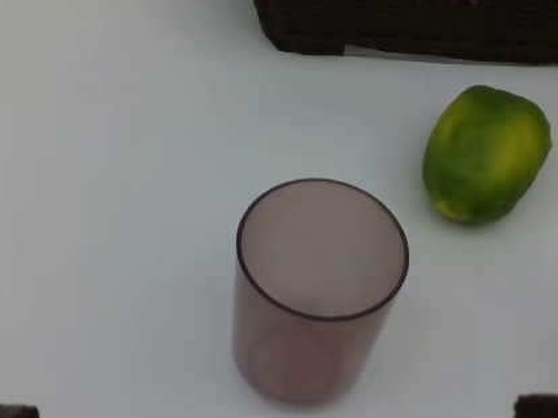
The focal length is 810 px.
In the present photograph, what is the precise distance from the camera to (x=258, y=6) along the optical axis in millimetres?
528

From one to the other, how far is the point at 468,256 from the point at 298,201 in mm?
146

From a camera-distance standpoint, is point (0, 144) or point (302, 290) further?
point (0, 144)

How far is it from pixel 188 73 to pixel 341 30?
0.10 meters

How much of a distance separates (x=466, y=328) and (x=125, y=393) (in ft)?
0.59

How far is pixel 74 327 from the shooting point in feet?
1.33

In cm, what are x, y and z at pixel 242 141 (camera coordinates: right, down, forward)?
(-2.2, -4.1, 49.2)

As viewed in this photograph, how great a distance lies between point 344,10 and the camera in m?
0.51

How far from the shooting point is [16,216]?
1.451 feet

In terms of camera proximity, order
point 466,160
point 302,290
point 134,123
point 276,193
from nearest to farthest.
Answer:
point 276,193
point 302,290
point 466,160
point 134,123

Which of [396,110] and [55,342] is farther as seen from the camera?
[396,110]

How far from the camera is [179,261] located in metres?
0.44

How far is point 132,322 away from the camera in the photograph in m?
0.41

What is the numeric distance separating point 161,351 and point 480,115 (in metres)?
0.21

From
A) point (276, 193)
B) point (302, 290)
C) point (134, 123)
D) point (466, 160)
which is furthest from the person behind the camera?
point (134, 123)

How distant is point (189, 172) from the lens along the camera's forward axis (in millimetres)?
474

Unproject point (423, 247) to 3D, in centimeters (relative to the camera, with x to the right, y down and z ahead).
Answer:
(8.1, 2.1, 45.8)

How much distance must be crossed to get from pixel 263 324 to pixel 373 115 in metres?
0.23

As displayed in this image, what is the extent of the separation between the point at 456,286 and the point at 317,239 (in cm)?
11.3

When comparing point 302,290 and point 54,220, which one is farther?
point 54,220

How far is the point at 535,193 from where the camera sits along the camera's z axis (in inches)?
19.31

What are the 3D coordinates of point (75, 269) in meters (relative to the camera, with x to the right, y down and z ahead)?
(-0.107, 0.032, 0.426)

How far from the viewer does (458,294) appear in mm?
442
